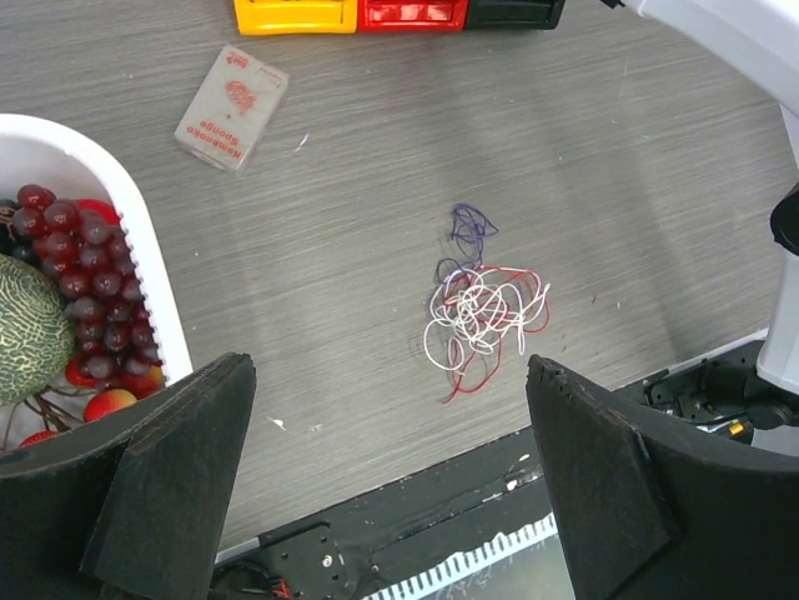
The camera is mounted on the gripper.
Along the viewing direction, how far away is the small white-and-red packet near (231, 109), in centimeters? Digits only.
47.8

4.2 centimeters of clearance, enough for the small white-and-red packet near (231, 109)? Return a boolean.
false

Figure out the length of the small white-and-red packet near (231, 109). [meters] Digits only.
0.115

